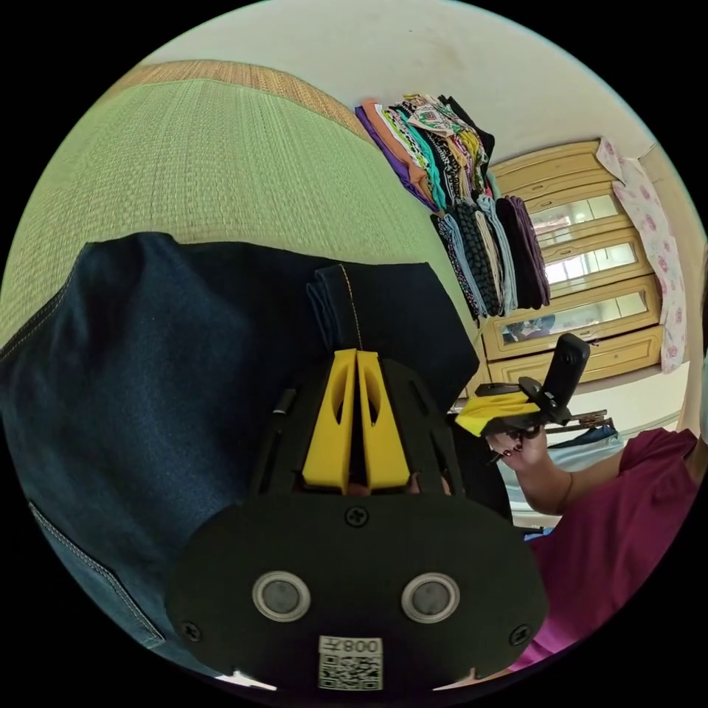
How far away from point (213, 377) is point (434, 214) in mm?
1129

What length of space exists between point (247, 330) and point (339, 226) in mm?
279

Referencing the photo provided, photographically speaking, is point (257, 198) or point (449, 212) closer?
point (257, 198)

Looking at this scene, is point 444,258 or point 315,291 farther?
point 444,258

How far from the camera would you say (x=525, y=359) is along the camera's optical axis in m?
1.780

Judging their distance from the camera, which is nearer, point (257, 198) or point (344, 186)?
point (257, 198)

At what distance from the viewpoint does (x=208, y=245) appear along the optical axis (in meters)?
0.136

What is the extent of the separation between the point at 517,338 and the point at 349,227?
221.9 centimetres

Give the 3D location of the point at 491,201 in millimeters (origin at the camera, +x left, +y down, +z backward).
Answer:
(-593, -705, -639)

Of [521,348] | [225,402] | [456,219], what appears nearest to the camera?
[225,402]

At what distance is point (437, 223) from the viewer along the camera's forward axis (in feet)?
2.759

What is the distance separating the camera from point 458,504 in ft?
0.157

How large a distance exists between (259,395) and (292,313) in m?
0.088

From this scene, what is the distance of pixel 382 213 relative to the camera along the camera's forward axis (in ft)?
1.529

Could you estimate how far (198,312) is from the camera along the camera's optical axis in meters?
0.134

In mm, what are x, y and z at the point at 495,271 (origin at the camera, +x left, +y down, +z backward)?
(-639, -411, -783)

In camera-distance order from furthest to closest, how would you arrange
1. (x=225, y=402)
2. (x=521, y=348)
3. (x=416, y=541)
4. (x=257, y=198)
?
(x=521, y=348)
(x=257, y=198)
(x=225, y=402)
(x=416, y=541)

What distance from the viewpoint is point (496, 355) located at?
6.540 feet

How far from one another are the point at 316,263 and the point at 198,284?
0.147 m

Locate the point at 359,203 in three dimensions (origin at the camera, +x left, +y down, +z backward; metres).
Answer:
(-0.004, -0.361, -0.396)

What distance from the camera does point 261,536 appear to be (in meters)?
0.040

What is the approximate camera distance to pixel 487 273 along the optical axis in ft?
2.579

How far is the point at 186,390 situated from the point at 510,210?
45.45 inches
